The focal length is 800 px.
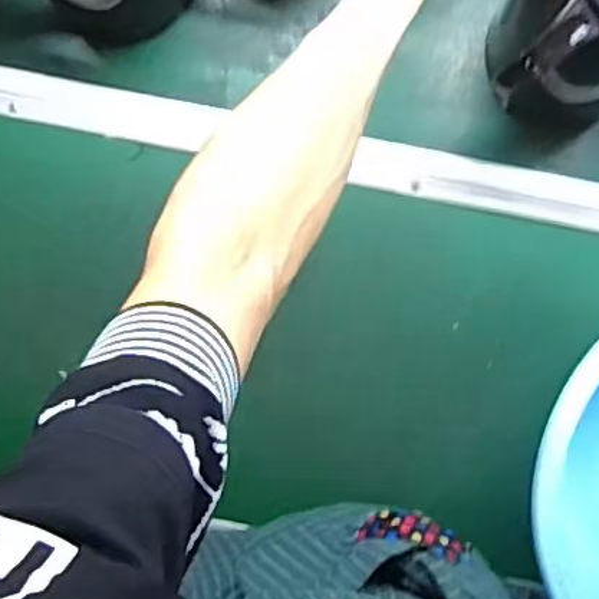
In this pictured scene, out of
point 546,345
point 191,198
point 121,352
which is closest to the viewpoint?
point 121,352

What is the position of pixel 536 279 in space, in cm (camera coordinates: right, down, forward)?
(20.8, -1.7, 69.8)

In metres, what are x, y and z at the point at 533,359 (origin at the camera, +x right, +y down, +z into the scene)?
(0.208, 0.054, 0.704)

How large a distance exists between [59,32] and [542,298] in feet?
1.61

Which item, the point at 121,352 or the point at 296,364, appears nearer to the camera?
the point at 121,352

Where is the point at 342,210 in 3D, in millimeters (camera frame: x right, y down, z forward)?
(38, -77, 711)

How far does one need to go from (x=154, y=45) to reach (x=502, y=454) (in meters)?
0.48

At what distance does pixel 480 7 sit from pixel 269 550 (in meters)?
0.49

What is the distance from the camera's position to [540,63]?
0.56 meters

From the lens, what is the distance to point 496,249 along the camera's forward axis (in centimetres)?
70.1

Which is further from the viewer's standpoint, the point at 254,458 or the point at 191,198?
the point at 254,458

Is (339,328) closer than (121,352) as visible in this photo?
No

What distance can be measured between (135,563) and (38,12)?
60.7cm

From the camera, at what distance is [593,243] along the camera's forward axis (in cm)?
68.1

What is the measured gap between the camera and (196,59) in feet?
2.48

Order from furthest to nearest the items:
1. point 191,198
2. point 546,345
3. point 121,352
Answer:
point 546,345 > point 191,198 > point 121,352

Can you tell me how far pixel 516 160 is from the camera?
0.76m

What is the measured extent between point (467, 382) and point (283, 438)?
0.17 meters

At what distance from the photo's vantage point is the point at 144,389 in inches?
11.86

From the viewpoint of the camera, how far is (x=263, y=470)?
727mm

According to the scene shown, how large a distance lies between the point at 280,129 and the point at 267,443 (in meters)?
0.38

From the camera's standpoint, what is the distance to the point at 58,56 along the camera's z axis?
2.529ft

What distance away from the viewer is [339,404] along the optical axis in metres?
0.73
